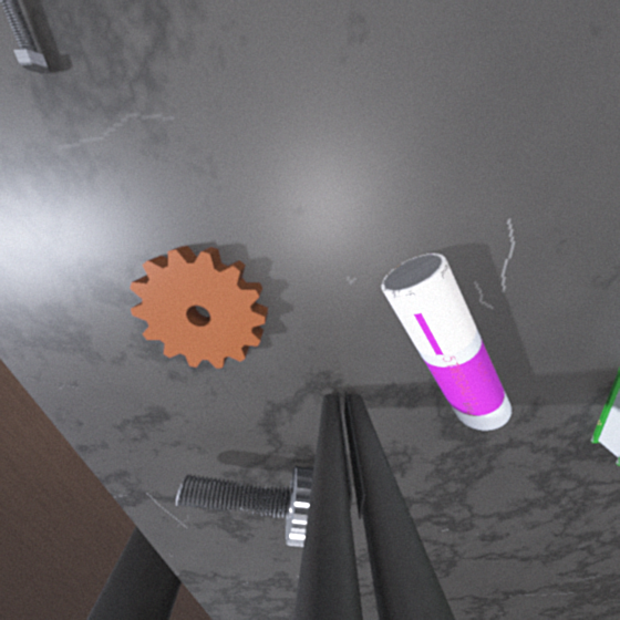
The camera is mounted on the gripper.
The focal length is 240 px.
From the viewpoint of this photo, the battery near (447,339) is 2.7 inches away.
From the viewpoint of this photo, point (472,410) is 3.2 inches away.
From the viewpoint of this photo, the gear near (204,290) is 2.9 inches away.
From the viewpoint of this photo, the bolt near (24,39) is 2.1 inches away.
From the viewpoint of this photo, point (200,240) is 2.9 inches away.
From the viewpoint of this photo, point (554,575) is 7.1 inches away.
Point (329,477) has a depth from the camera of 2.7 inches.
